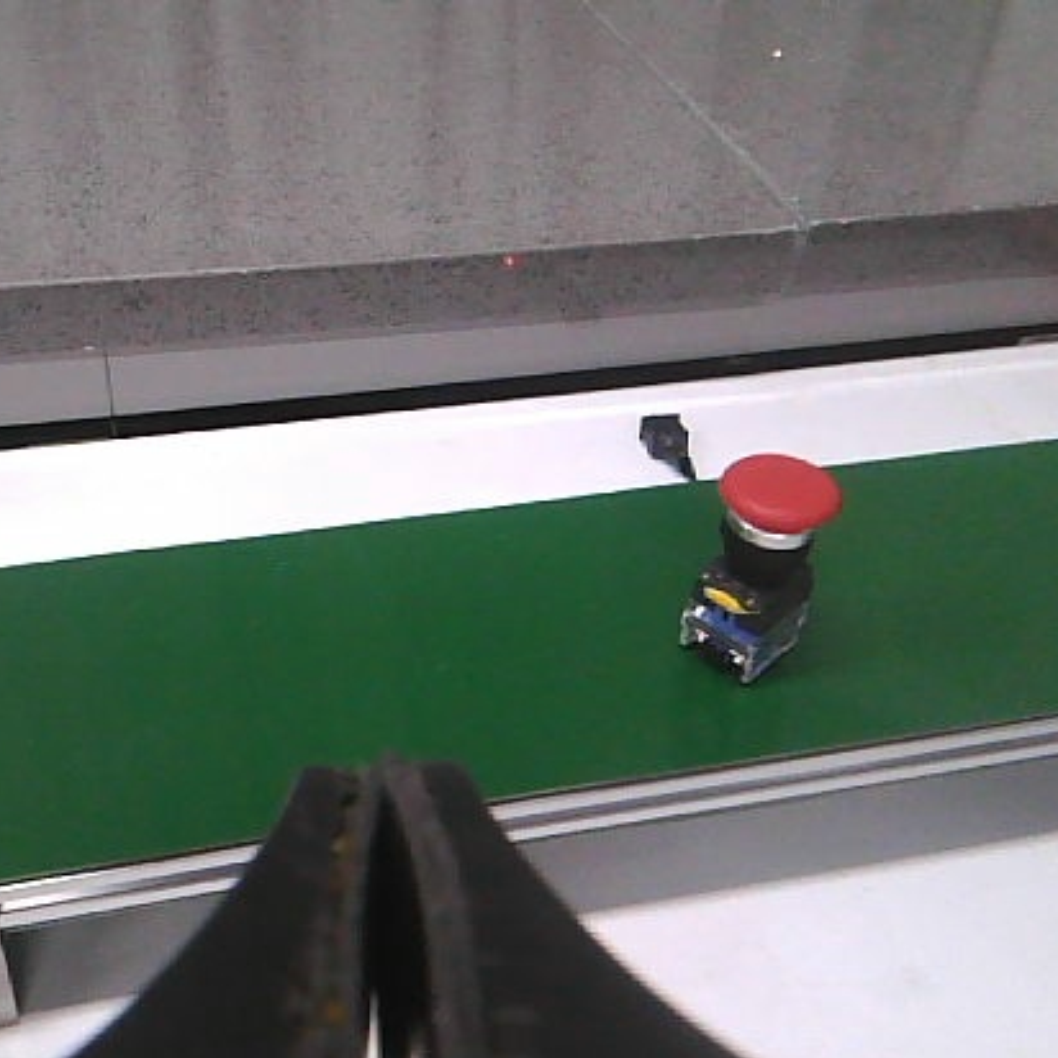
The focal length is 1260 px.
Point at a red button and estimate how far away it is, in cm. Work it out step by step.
Location: (776, 494)
Edges: (722, 494), (841, 494)
Apparent span = 841 - 722 = 119 px
Actual span ≈ 3.6 cm
Depth = focal length × actual span / apparent span = 1260 × 3.6 / 119 = 38.1 cm
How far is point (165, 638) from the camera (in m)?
0.463
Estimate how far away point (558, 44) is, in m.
0.871
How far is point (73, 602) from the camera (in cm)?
47.7
